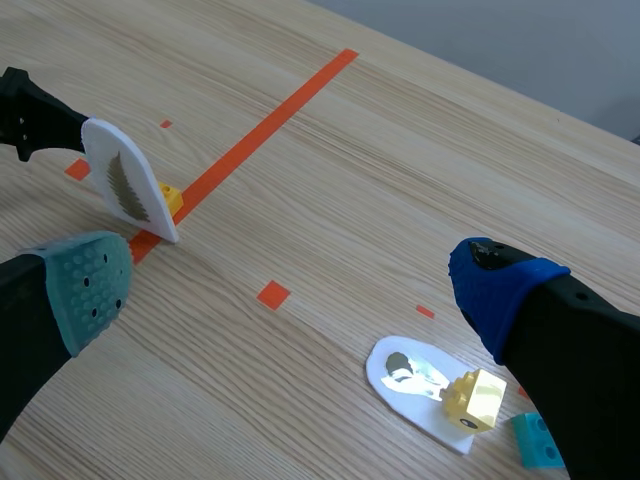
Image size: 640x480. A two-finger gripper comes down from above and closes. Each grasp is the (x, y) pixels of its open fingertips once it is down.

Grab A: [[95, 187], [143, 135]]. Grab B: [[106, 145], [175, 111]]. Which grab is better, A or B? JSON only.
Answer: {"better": "A", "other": "finger_hits_object"}

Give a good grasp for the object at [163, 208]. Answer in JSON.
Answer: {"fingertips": [[68, 137], [172, 186]]}

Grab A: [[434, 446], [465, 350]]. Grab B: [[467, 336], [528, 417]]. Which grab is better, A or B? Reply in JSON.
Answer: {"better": "A", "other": "slips"}

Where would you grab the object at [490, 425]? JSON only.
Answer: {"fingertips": [[451, 465], [458, 347]]}

